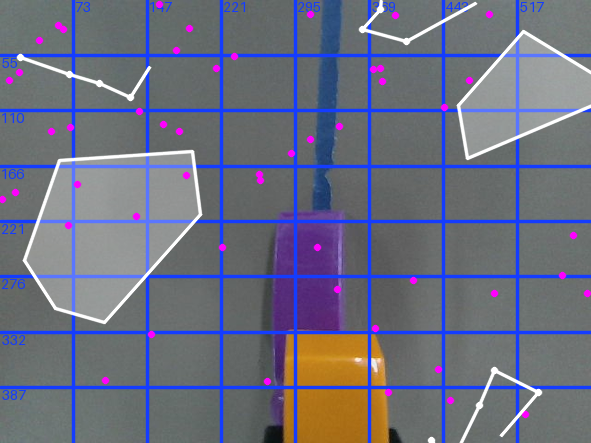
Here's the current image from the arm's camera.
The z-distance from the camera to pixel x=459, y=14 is twenty centimetres.
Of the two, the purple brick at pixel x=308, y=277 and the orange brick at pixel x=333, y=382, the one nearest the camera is the orange brick.
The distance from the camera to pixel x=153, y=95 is twenty-three centimetres.
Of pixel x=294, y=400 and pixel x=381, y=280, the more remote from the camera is pixel x=381, y=280.
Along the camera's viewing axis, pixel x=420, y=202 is twenty-one centimetres out.
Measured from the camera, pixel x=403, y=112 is twenty-one centimetres away.
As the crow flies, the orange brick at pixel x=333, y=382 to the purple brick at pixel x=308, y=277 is seven centimetres.
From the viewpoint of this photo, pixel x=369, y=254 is twenty-two centimetres away.
